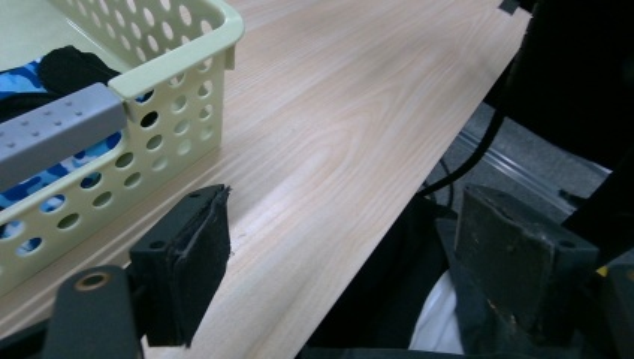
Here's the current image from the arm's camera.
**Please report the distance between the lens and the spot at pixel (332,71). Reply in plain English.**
Measured from the camera, the spot at pixel (332,71) is 0.273 m away.

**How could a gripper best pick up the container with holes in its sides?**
Grasp it by its handle or rim.

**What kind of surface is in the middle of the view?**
It is a flat tabletop with a light wood-grain finish.

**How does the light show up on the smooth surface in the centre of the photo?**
It leaves soft, pale reflections on the surface.

